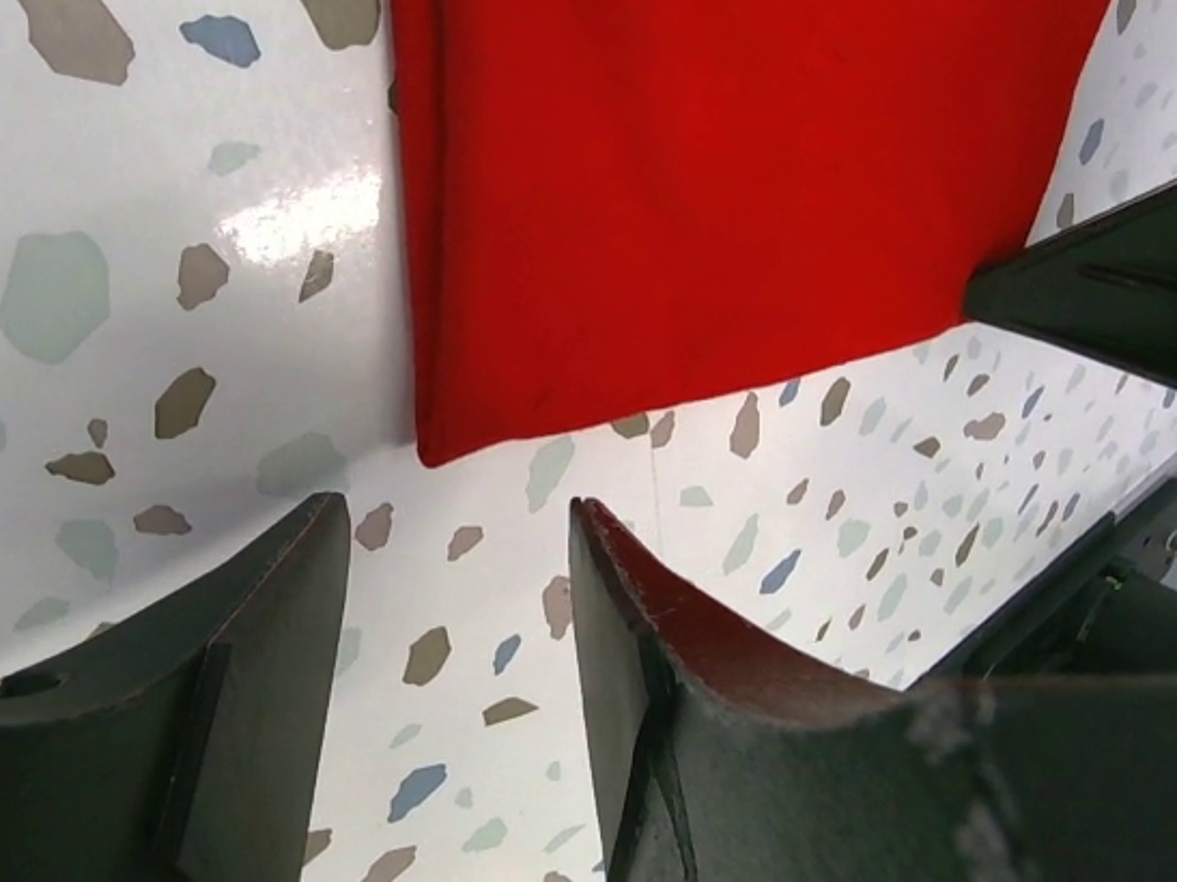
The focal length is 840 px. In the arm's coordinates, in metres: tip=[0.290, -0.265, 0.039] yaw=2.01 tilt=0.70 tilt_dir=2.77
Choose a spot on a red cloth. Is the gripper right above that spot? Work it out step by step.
Red cloth: pixel (734, 102)
Where the gripper would land: (384, 444)
Gap right in the picture ≈ 0.083 m
Gap up in the picture ≈ 0.065 m
Picture right, in the arm's axes = (cos(yaw), sin(yaw)) = (cos(2.01), sin(2.01)) = (-0.425, 0.905)
Picture up, in the arm's axes = (-sin(yaw), cos(yaw)) = (-0.905, -0.425)
Move = gap right * picture right + gap up * picture up = 0.083 * (-0.425, 0.905) + 0.065 * (-0.905, -0.425) = (-0.094, 0.047) m
New position = tip + move = (0.290, -0.265) + (-0.094, 0.047) = (0.196, -0.218) m
Distance to move = sqrt((-0.094)^2 + 0.047^2) = 0.105 m
Lined up (within 0.02 m)? 0.105 >= 0.02, so no
